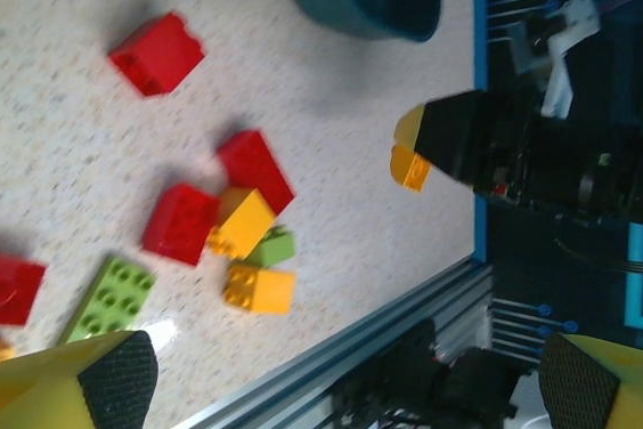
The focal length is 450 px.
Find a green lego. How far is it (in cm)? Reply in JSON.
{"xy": [119, 290], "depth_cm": 26.2}
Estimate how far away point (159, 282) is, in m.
0.292
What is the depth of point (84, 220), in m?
0.255
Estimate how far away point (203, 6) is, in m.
0.306
